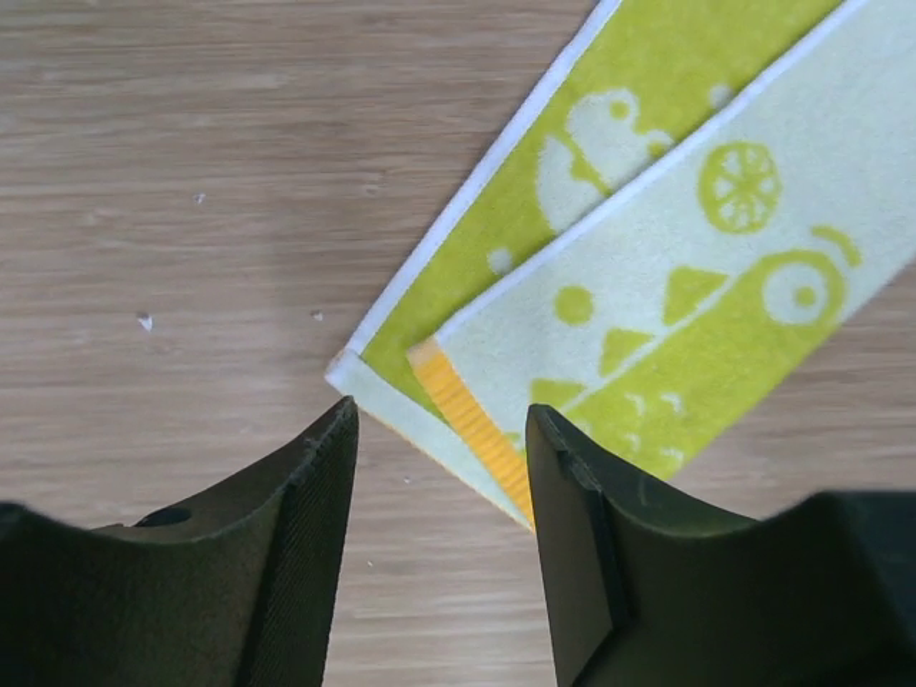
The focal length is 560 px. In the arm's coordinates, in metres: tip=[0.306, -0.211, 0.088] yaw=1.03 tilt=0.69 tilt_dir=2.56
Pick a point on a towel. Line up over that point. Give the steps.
Towel: at (663, 315)
Where the gripper would land: (442, 359)
Offset right in the picture ≈ 0.085 m
Offset up in the picture ≈ 0.018 m
Picture right, in the arm's axes = (cos(yaw), sin(yaw)) = (cos(1.03), sin(1.03)) = (0.515, 0.857)
Picture up, in the arm's axes = (-sin(yaw), cos(yaw)) = (-0.857, 0.515)
Move = offset right * picture right + offset up * picture up = 0.085 * (0.515, 0.857) + 0.018 * (-0.857, 0.515) = (0.028, 0.082) m
Goal = tip + move = (0.306, -0.211) + (0.028, 0.082) = (0.334, -0.129) m
Length of the move = sqrt(0.028^2 + 0.082^2) = 0.087 m
Lined up before moving (within 0.02 m)? 0.087 >= 0.02, so no
